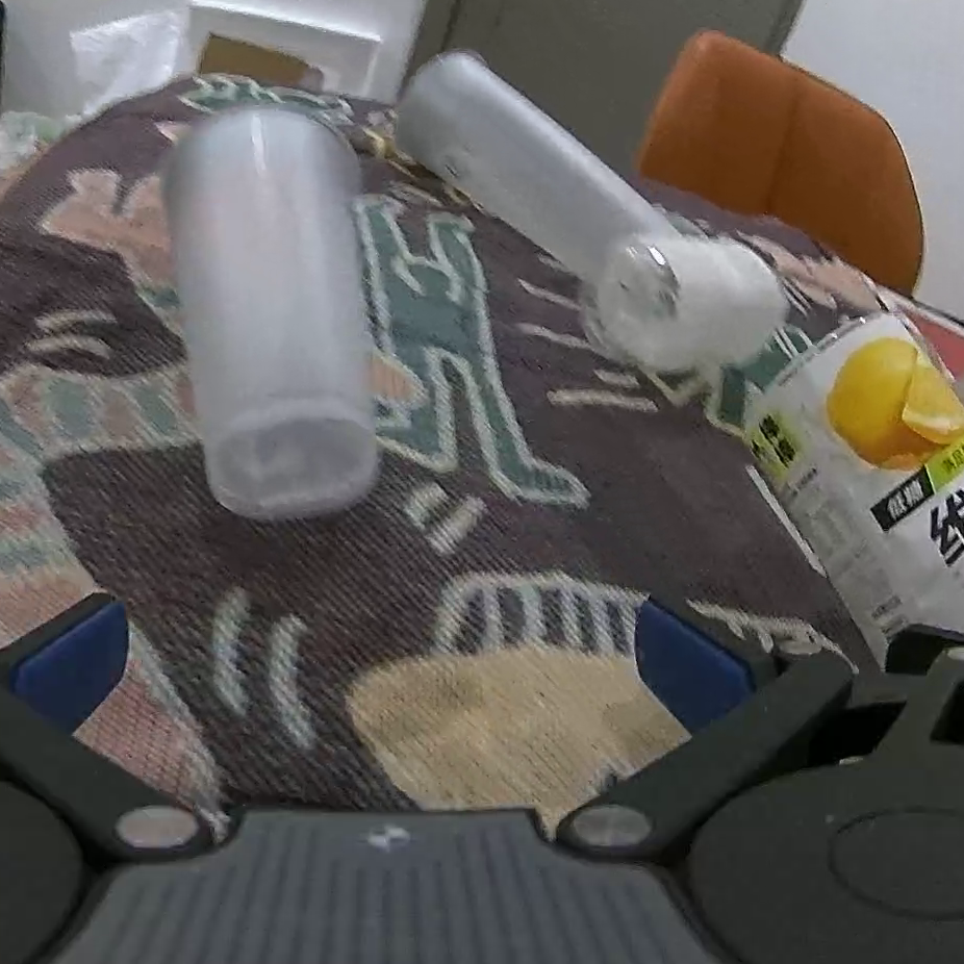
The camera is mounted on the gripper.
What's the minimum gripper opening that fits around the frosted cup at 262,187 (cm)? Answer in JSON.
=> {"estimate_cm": 6.0}
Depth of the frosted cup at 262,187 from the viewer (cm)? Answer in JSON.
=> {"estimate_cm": 26.9}
